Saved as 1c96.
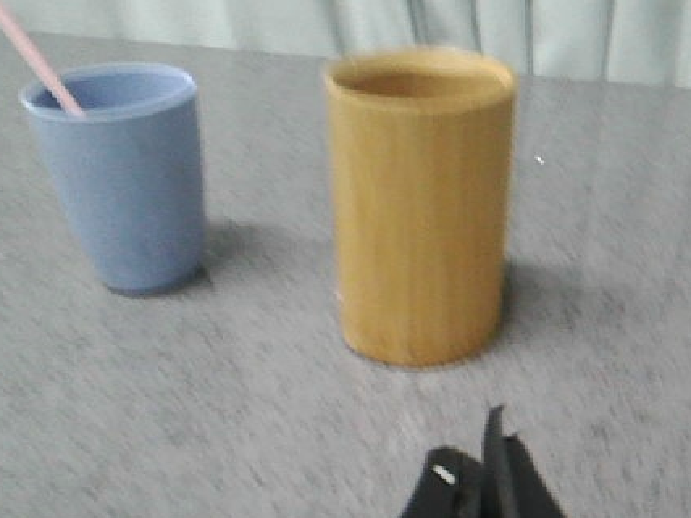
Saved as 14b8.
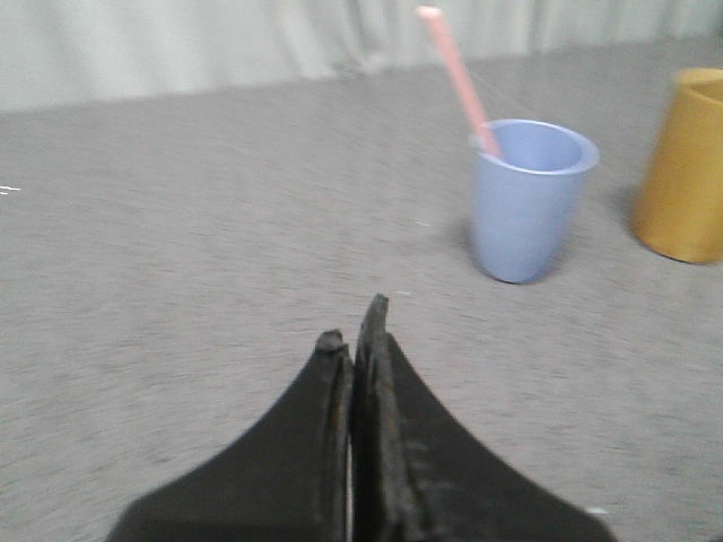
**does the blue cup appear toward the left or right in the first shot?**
left

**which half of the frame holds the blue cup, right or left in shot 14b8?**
right

